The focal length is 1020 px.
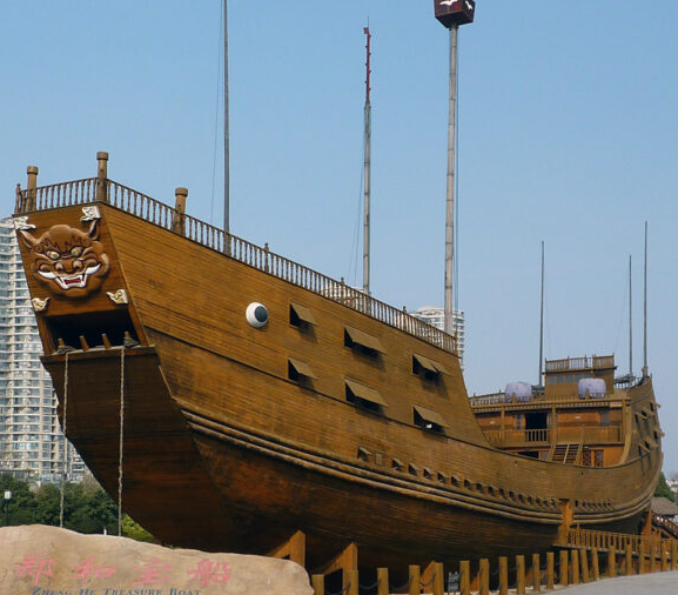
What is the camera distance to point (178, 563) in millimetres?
14050

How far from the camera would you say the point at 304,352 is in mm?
18475

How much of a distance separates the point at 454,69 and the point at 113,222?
615 inches

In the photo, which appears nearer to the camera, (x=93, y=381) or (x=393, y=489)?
(x=93, y=381)

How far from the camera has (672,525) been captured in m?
43.9

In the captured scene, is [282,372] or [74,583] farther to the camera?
[282,372]

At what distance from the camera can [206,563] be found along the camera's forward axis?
46.1 ft

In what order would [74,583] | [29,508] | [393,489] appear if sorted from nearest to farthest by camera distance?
1. [74,583]
2. [393,489]
3. [29,508]

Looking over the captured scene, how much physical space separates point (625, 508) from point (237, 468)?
18836 mm

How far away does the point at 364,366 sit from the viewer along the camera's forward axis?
66.0 feet

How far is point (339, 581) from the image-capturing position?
66.0 ft

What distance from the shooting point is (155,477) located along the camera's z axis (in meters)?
16.9

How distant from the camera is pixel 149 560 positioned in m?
14.1

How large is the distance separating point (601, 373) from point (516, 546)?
38.7 ft

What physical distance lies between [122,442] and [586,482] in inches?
638

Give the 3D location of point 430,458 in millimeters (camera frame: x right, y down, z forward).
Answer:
(1918, 3358, 21362)

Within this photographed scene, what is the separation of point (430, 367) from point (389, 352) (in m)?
1.55

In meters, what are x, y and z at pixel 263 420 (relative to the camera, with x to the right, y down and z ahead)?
(-1.27, 2.07, 17.15)

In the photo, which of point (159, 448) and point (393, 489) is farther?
point (393, 489)

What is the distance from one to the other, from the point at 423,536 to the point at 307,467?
4.67 m

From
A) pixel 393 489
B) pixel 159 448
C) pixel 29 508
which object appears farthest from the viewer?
pixel 29 508

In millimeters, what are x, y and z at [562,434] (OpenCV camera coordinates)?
(6944, 4257, 31757)

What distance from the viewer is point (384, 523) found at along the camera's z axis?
1973 cm
